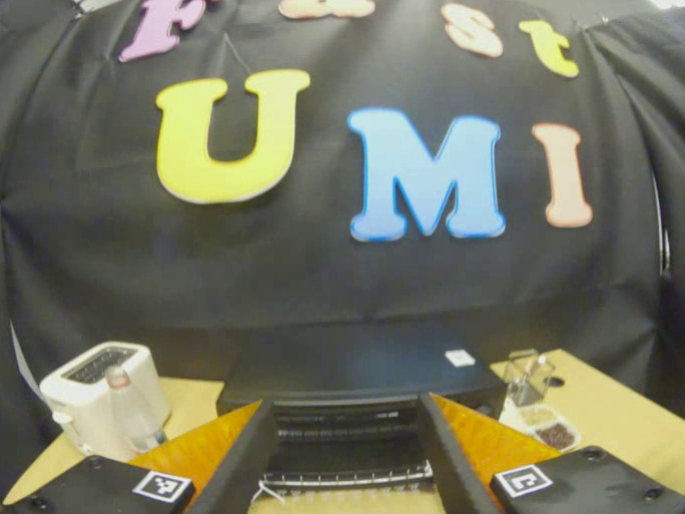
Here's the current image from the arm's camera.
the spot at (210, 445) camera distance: 9.6 centimeters
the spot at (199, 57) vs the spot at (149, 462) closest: the spot at (149, 462)
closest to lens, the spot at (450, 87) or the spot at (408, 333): the spot at (408, 333)
